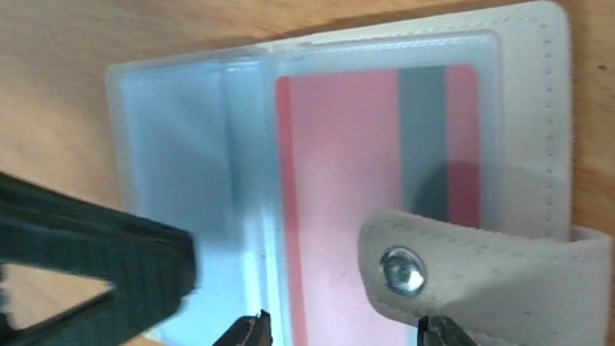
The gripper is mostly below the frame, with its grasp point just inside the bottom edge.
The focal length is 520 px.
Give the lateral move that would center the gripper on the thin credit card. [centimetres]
right 0.6 centimetres
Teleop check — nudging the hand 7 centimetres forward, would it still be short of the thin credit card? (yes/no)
no
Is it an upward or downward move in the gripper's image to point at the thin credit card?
up
